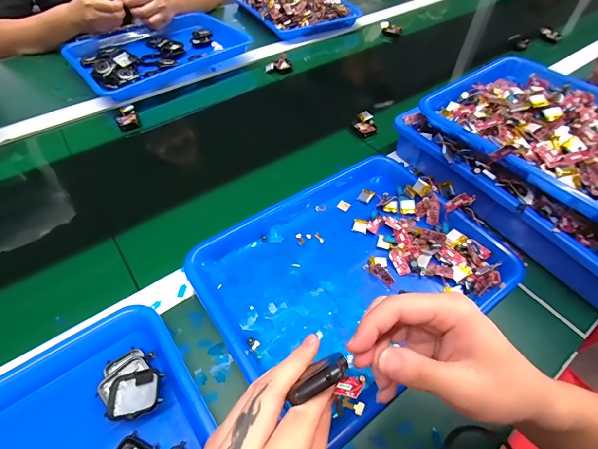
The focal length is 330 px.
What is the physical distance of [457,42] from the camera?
1.206m

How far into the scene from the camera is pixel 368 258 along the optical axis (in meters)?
0.412

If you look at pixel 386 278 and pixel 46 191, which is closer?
pixel 386 278

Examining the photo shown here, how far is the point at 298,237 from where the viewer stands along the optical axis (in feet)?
1.408

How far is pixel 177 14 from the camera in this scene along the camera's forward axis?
30.65 inches

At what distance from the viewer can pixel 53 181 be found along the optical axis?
701 mm

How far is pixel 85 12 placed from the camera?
2.133ft

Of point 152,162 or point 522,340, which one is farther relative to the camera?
point 152,162

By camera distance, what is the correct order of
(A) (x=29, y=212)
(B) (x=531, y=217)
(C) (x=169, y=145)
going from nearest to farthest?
(B) (x=531, y=217) < (A) (x=29, y=212) < (C) (x=169, y=145)

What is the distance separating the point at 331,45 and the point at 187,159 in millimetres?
533

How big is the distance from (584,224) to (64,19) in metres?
0.928

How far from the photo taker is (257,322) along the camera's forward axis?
1.176 ft

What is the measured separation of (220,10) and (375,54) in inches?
22.65

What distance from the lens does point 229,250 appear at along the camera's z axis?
40.8cm

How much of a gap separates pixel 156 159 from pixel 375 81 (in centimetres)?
85.5

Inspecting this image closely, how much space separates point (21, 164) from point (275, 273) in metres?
0.574

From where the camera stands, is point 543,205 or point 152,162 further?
point 152,162

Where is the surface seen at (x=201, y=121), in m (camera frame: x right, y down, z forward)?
(-0.289, -0.305, 0.981)

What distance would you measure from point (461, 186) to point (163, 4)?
2.328 ft

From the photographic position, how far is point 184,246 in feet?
3.335

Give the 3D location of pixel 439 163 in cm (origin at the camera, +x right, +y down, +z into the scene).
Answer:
(19.7, -8.6, 46.5)

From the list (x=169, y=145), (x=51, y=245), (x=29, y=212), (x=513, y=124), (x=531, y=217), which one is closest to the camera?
(x=531, y=217)

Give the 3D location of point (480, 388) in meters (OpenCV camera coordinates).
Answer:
(0.110, 0.099, 0.200)
